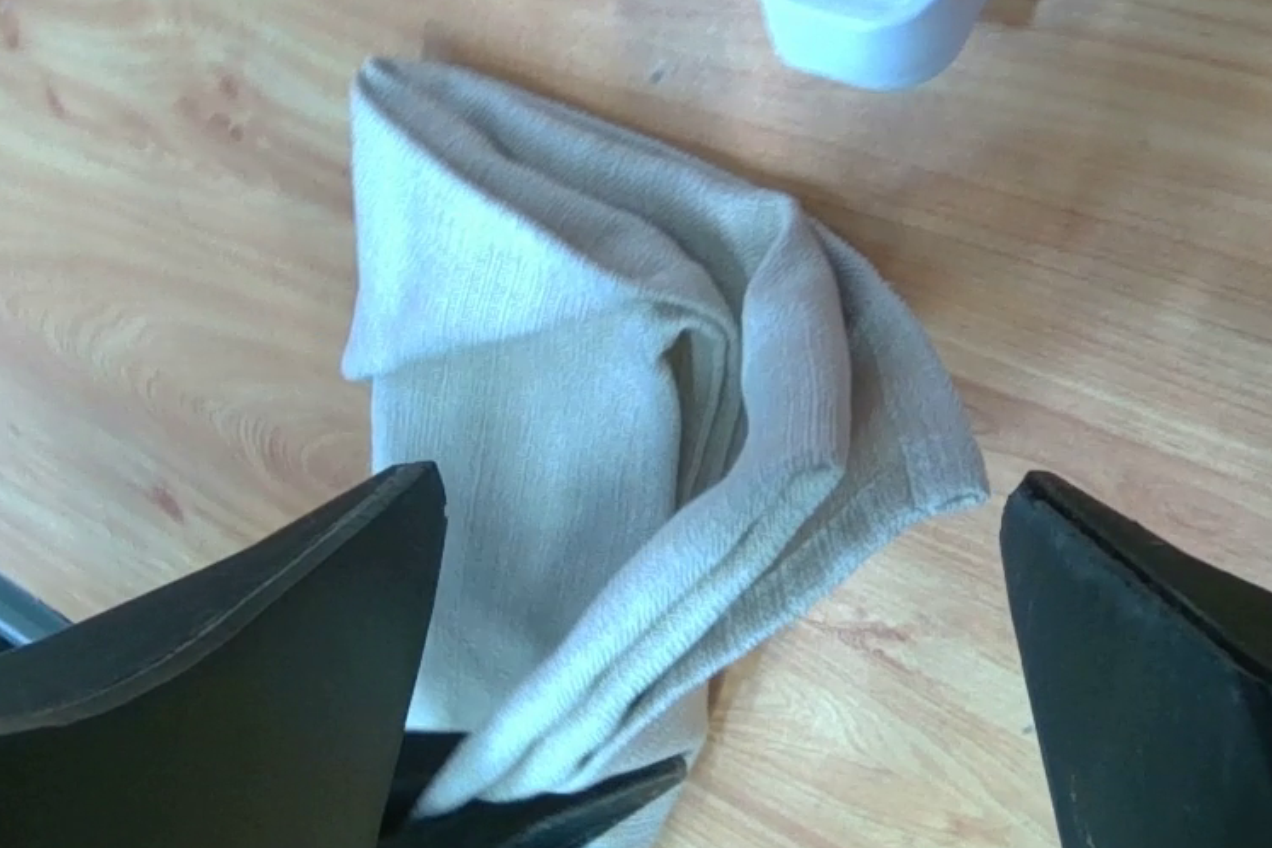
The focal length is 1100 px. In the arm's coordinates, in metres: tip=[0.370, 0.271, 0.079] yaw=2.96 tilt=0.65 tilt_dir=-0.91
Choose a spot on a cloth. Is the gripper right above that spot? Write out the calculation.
Cloth: pixel (646, 360)
Spot straight below the gripper: (758, 446)
Gap right in the image ≈ -0.045 m
Gap up in the image ≈ -0.013 m, ignoring height (the point only appears above the landing spot because of the viewpoint)
Image right, in the arm's axes = (cos(yaw), sin(yaw)) = (cos(2.96), sin(2.96)) = (-0.984, 0.181)
Image up, in the arm's axes = (-sin(yaw), cos(yaw)) = (-0.181, -0.984)
Move = gap right × image right + gap up × image up = -0.045 × (-0.984, 0.181) + (-0.013) × (-0.181, -0.984) = (0.047, 0.005) m
New position = tip + move = (0.370, 0.271) + (0.047, 0.005) = (0.417, 0.276) m
Length of the move = √(0.047² + 0.005²) = 0.047 m
Lined up (within 0.02 m)? 0.047 ≥ 0.02, so no
